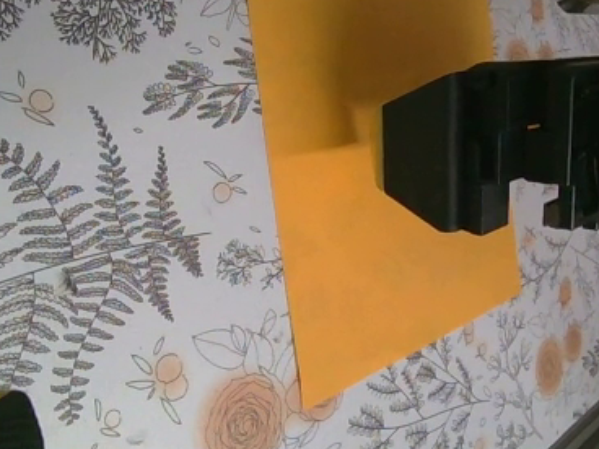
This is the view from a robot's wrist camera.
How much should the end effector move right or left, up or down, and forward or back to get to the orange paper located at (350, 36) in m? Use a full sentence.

The gripper-frame move from the fingertips to the orange paper is 0.006 m to the right, 0.004 m up and 0.233 m forward.

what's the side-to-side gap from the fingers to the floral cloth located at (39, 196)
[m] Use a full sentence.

The TCP must translate sideways to align with the floral cloth located at (39, 196), by 0.092 m to the left.

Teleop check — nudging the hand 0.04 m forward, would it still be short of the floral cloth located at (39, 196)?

yes

